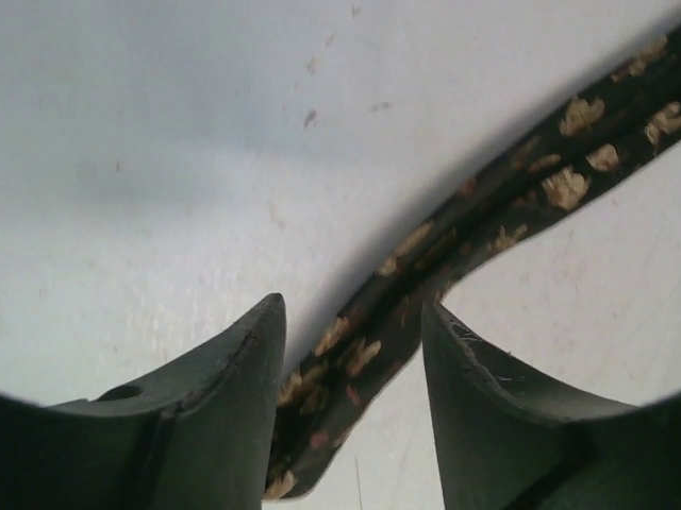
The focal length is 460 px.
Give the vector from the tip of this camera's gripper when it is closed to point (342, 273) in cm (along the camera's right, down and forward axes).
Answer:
(-0.2, -0.9, 6.5)

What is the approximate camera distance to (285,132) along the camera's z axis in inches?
7.14

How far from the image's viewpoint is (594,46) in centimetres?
22.9

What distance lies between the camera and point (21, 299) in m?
0.165

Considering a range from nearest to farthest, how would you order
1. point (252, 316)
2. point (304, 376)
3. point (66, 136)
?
point (252, 316) < point (66, 136) < point (304, 376)

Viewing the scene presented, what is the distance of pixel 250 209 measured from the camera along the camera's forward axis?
0.187m

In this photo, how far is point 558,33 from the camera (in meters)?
0.217

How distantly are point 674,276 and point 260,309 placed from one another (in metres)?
0.344

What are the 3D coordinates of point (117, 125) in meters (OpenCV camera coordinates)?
(-0.076, -0.044, 0.158)

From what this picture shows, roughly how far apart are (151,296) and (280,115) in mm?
88

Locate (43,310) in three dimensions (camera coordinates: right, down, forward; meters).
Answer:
(-0.108, 0.020, 0.168)

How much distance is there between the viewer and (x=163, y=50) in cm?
15.6

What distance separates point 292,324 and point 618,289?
23.9cm

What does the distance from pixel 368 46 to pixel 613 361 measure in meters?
0.304

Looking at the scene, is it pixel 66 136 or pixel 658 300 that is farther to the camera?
pixel 658 300

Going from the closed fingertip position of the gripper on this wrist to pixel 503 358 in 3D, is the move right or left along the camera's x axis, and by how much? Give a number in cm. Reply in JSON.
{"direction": "right", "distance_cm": 3.1}

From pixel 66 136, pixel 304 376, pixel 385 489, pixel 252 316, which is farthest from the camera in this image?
pixel 385 489

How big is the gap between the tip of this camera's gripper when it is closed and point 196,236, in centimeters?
7.2

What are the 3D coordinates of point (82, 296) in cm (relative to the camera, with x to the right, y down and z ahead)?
(-9.6, 1.6, 17.2)

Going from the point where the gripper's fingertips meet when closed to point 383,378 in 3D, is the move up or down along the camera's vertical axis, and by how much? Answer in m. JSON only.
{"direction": "down", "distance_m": 0.042}

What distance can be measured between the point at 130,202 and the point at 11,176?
0.117ft

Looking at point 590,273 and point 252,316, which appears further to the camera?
point 590,273

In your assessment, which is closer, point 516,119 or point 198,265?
point 198,265

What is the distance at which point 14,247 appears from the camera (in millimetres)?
158

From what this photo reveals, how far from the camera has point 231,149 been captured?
0.175 metres

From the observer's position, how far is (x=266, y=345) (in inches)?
4.70

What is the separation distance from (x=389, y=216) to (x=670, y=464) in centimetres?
18.2
